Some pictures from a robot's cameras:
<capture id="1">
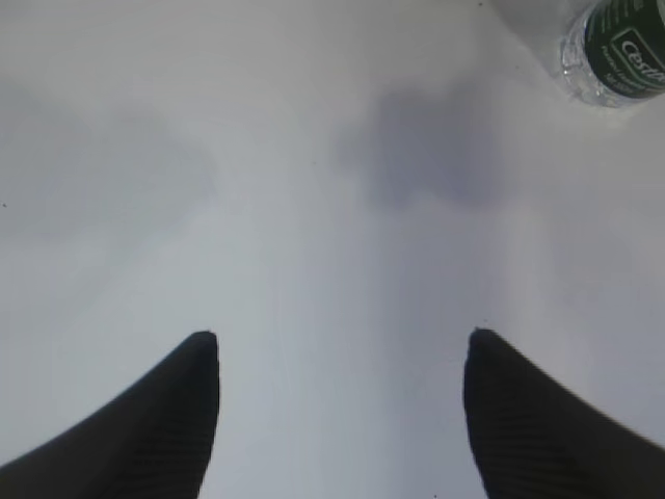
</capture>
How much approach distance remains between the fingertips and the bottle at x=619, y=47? 6.2 in.
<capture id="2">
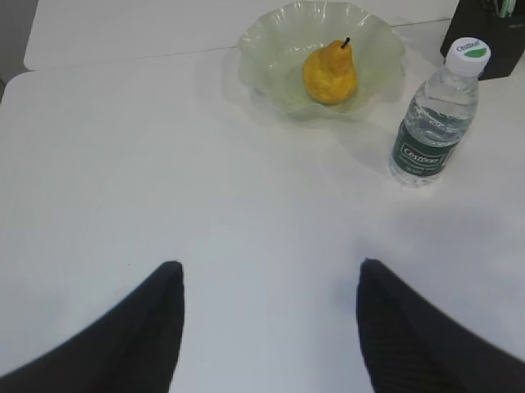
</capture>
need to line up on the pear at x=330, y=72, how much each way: Right: 3.1 in, up: 0.9 in.
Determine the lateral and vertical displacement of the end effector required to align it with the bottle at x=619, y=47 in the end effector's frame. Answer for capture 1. Right: 5.2 in, up: 2.6 in.
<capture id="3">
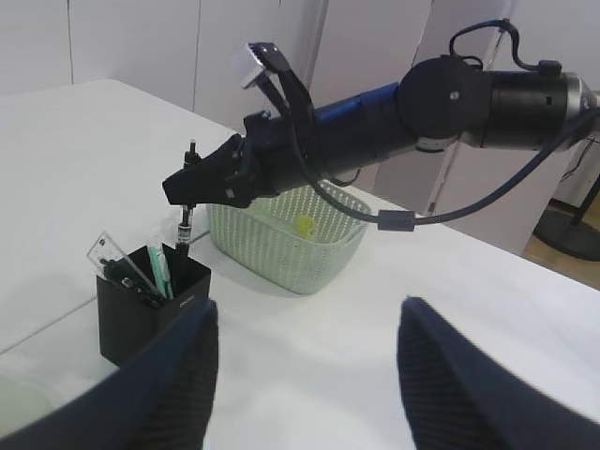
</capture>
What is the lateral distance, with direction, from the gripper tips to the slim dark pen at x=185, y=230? Left: 4.7 in.
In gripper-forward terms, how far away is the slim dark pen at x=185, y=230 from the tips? 12.4 in.
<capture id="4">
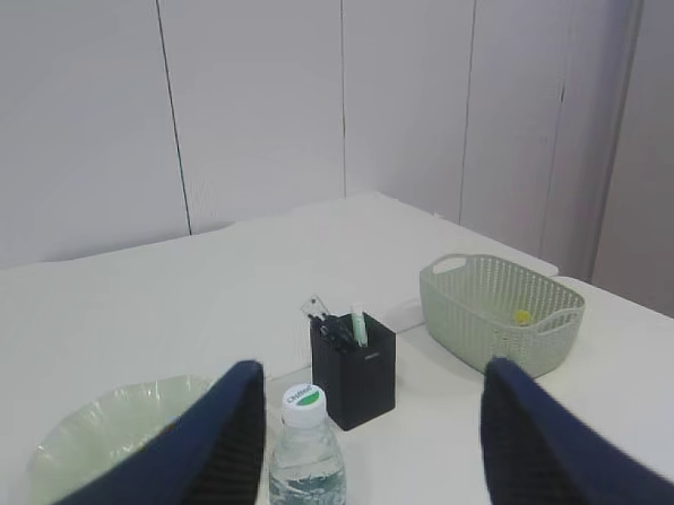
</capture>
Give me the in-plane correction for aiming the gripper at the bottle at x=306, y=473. Left: 1.8 in, down: 9.0 in.
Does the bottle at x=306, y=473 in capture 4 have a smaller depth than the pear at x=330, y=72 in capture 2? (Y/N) Y.
